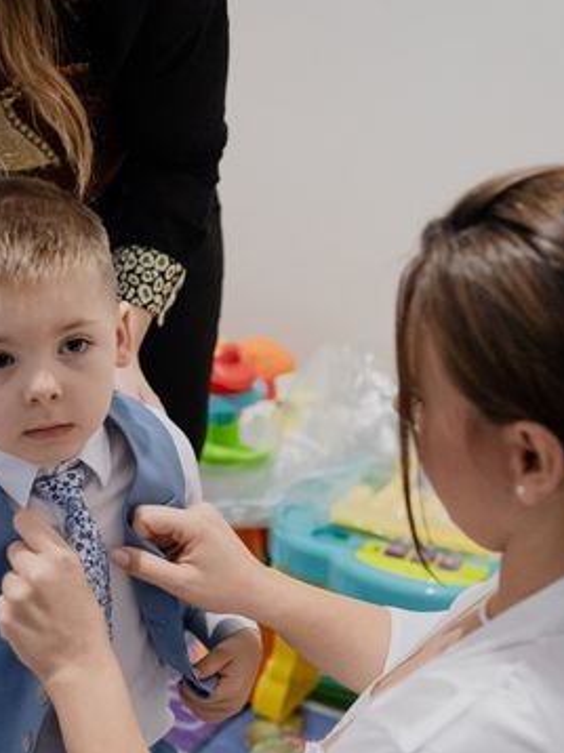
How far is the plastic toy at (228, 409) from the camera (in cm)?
230.5
